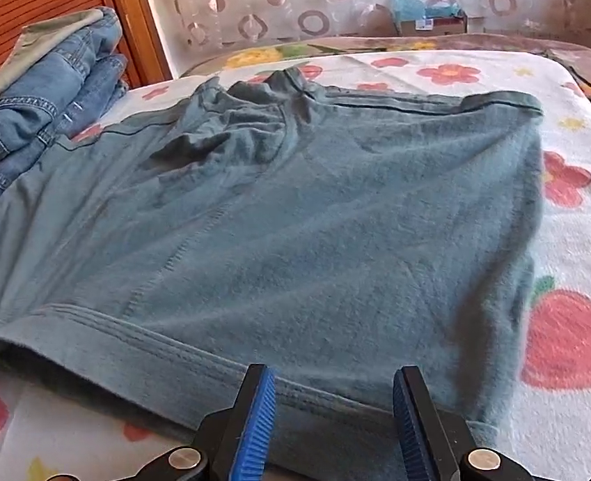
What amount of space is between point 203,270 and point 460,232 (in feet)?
0.380

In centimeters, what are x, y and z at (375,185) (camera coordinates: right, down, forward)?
(4.0, -2.8, 21.6)

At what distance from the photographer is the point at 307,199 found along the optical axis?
0.219 metres

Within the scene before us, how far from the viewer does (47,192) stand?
31.3 cm

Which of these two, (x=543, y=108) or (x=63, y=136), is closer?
(x=543, y=108)

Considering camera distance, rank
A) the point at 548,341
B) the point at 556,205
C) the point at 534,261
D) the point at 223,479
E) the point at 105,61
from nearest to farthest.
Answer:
1. the point at 223,479
2. the point at 548,341
3. the point at 534,261
4. the point at 556,205
5. the point at 105,61

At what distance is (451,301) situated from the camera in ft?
0.500

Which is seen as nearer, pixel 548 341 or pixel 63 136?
pixel 548 341

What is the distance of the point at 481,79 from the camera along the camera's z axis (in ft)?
1.040

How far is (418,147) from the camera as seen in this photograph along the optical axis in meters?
0.237

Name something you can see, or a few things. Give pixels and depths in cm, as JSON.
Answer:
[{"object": "shorts", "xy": [266, 227], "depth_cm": 20.9}]

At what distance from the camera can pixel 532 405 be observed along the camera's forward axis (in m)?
0.117

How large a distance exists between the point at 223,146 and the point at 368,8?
1.942 meters

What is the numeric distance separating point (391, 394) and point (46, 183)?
0.338m

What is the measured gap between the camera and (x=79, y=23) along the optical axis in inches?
16.78

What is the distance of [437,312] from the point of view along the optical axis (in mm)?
150

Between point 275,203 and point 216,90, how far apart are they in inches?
7.76

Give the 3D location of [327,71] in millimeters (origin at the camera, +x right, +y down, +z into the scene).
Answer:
(28, -162, 391)
